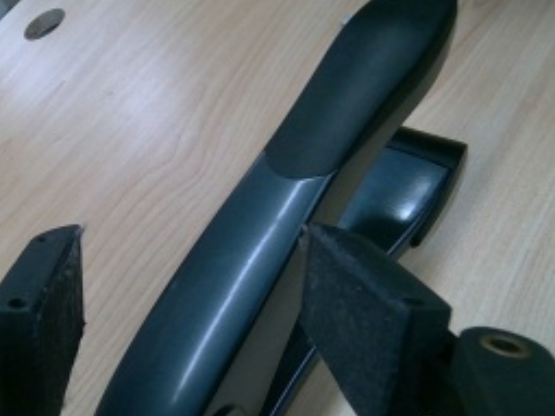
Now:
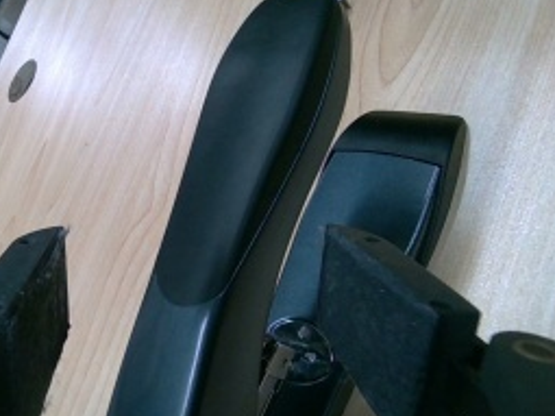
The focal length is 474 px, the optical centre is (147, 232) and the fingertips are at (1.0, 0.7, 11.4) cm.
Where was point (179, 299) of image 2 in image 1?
[289, 173]
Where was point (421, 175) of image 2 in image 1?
[432, 173]
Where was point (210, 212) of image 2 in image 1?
[330, 112]
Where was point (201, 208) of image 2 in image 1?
[323, 107]
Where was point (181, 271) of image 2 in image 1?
[293, 153]
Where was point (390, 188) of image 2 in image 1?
[407, 178]
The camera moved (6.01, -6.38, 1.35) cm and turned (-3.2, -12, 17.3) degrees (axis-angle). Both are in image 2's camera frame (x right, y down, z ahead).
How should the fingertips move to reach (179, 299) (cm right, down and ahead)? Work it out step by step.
Same point in image 1: (289, 173)
Lens distortion: small
Corrected for the turn = (289, 173) rotated by (3.2, 12, -17.3) degrees = (375, 80)
Shift in y = 80 - 299 = -219 px
Pixels from centre = 80 - 232 = -152 px
Depth = (focal length × move down - pixels from centre × move ahead) / shift = (474 × (-6.38) - (-152) × 1.35) / (-219) = (-3024.12 - (-205.2)) / (-219) = -2818.92 / (-219) = 12.9 cm
Right of the camera = (x - centre x) × depth / focal length = (179 - 147) × 12.9 / 474 = 0.9 cm
Down from the camera = (y - centre y) × depth / focal length = (299 - 232) × 12.9 / 474 = 1.8 cm
From the fingertips = (right, down, depth) - fingertips = (0.9, 1.8, 12.9) - (1.0, 0.7, 11.4) = (-0.1, 1.1, 1.5) cm
Between the fingers? maybe
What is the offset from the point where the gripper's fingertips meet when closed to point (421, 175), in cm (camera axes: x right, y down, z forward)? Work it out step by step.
Same point in image 1: (432, 173)
Lens distortion: small
Corrected for the turn = (432, 173) rotated by (3.2, 12, -17.3) degrees = (550, 20)
Shift in y = 20 - 175 = -155 px
Pixels from centre = 20 - 232 = -212 px
Depth = (focal length × move down - pixels from centre × move ahead) / shift = (474 × (-6.38) - (-212) × 1.35) / (-155) = (-3024.12 - (-286.2)) / (-155) = -2737.92 / (-155) = 17.7 cm
Right of the camera = (x - centre x) × depth / focal length = (421 - 147) × 17.7 / 474 = 10.2 cm
Down from the camera = (y - centre y) × depth / focal length = (175 - 232) × 17.7 / 474 = -2.1 cm
From the fingertips = (right, down, depth) - fingertips = (10.2, -2.1, 17.7) - (1.0, 0.7, 11.4) = (9.2, -2.8, 6.3) cm
Between the fingers? no
